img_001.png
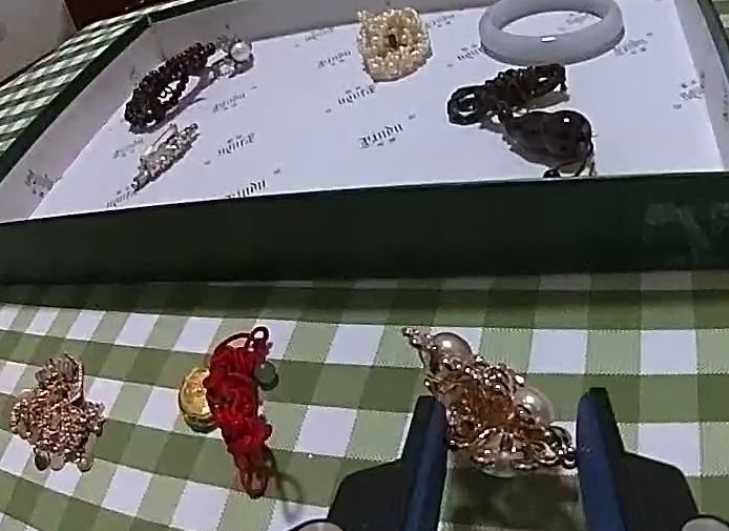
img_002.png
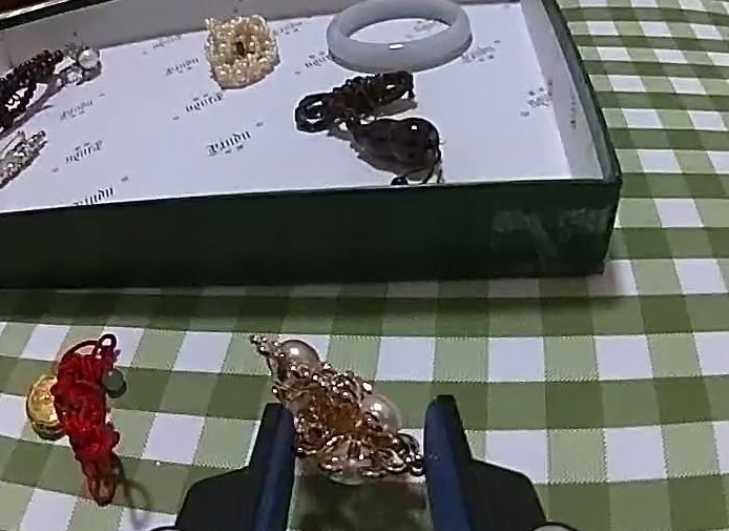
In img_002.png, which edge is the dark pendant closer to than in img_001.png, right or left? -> left
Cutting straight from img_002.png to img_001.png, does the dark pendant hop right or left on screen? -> right
